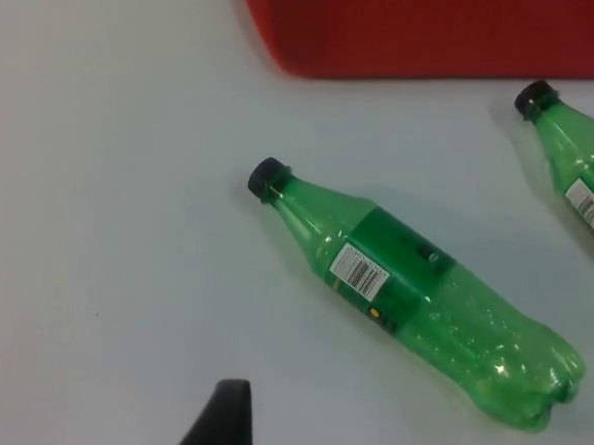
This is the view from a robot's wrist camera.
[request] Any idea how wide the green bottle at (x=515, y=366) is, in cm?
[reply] I'd say 6.0 centimetres.
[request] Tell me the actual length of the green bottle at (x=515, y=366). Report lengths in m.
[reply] Roughly 0.238 metres.
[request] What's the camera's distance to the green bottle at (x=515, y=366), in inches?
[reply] About 14.4 inches.
